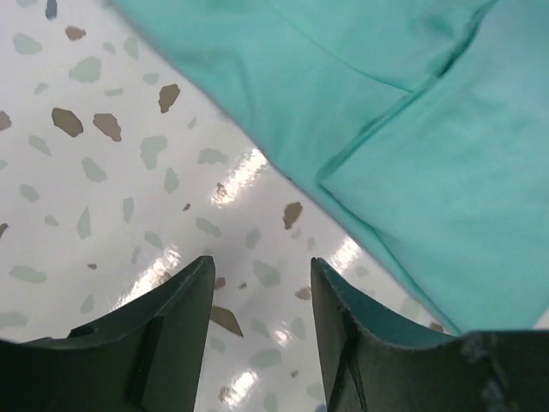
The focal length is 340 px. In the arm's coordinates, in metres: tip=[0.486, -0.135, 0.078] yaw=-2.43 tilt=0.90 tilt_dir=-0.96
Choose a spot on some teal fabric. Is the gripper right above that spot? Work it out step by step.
Teal fabric: at (336, 86)
Where the gripper would land: (252, 252)
Offset right in the picture: about 0.056 m
Offset up in the picture: about 0.113 m
Picture right, in the arm's axes = (cos(yaw), sin(yaw)) = (cos(-2.43), sin(-2.43)) = (-0.757, -0.653)
Picture up, in the arm's axes = (-sin(yaw), cos(yaw)) = (0.653, -0.757)
Move = offset right * picture right + offset up * picture up = 0.056 * (-0.757, -0.653) + 0.113 * (0.653, -0.757) = (0.031, -0.122) m
New position = tip + move = (0.486, -0.135) + (0.031, -0.122) = (0.517, -0.257) m
Length of the move = sqrt(0.031^2 + (-0.122)^2) = 0.126 m
Lined up (within 0.02 m)? 0.126 >= 0.02, so no
